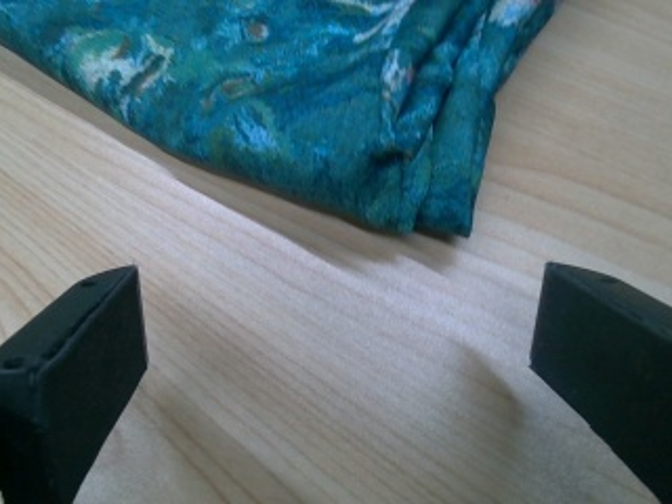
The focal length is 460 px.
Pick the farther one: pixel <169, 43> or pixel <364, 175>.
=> pixel <169, 43>
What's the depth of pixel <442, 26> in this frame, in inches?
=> about 5.1 inches
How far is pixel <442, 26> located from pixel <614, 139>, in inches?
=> about 2.7 inches
